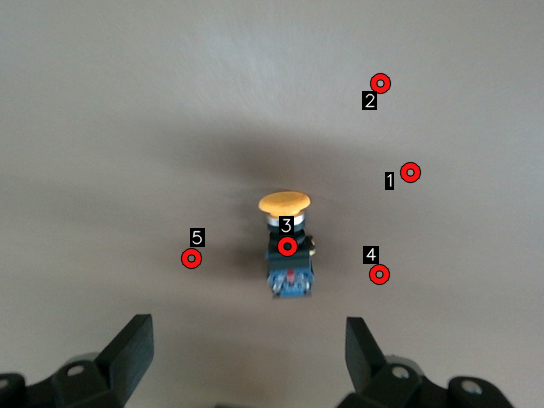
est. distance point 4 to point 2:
0.153 m
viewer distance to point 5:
0.276 m
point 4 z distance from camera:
0.280 m
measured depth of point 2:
0.237 m
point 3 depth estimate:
0.246 m
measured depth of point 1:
0.256 m
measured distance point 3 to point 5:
0.085 m
